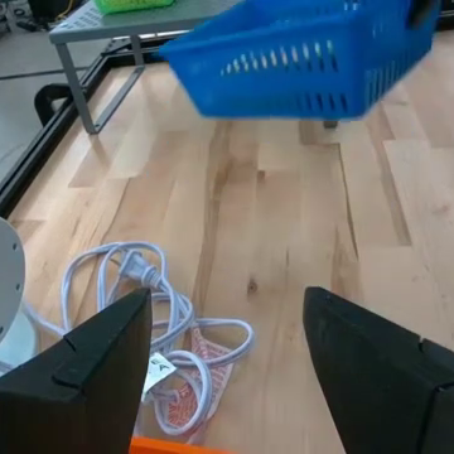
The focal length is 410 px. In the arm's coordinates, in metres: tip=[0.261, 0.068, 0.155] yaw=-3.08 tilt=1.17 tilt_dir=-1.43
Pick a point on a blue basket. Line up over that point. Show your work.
Blue basket: pixel (296, 58)
Where the gripper would land: below the picture
Offset right in the picture ~ 0.045 m
Offset up in the picture ~ 0.145 m
Picture right, in the arm's axes = (cos(yaw), sin(yaw)) = (cos(-3.08), sin(-3.08)) = (-0.998, -0.062)
Picture up, in the arm's axes = (-sin(yaw), cos(yaw)) = (0.062, -0.998)
Move = offset right * picture right + offset up * picture up = 0.045 * (-0.998, -0.062) + 0.145 * (0.062, -0.998) = (-0.036, -0.147) m
New position = tip + move = (0.261, 0.068) + (-0.036, -0.147) = (0.225, -0.079) m
Length of the move = sqrt((-0.036)**2 + (-0.147)**2) = 0.151 m
Already lined up (within 0.02 m)? 0.151 >= 0.02, so no
